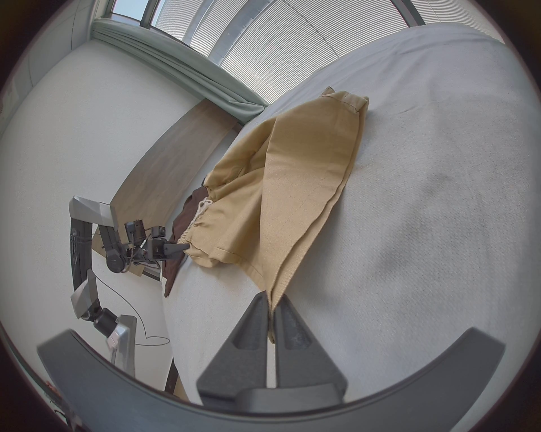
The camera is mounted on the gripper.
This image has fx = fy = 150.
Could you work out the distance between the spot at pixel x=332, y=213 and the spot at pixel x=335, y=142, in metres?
It comes to 0.074 m.

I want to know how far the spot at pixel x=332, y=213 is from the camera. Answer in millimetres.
About 119 mm.

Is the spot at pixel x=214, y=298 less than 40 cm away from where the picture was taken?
Yes.

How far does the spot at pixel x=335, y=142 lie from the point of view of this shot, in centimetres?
Maybe 13.1 cm.

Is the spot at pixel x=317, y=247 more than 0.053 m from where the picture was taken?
Yes.

